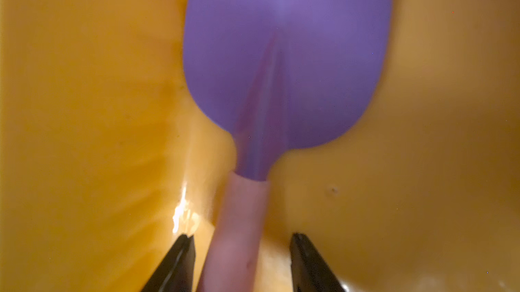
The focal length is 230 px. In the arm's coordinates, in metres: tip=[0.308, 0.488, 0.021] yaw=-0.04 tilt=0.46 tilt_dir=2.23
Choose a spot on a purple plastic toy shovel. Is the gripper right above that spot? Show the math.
Purple plastic toy shovel: pixel (289, 12)
Spot straight below the gripper: (236, 248)
Gap right in the image ≈ 0.019 m
Gap up in the image ≈ 0.085 m
Image right, in the arm's axes = (cos(yaw), sin(yaw)) = (cos(-0.04), sin(-0.04)) = (0.999, -0.040)
Image up, in the arm's axes = (-sin(yaw), cos(yaw)) = (0.040, 0.999)
Move = gap right · image right + gap up · image up = 0.019 · (0.999, -0.040) + 0.085 · (0.040, 0.999) = (0.022, 0.084) m
Target = tip + move = (0.308, 0.488) + (0.022, 0.084) = (0.330, 0.572) m
Distance to move = √(0.022² + 0.084²) = 0.087 m
Lined up (within 0.02 m)? 0.087 ≥ 0.02, so no
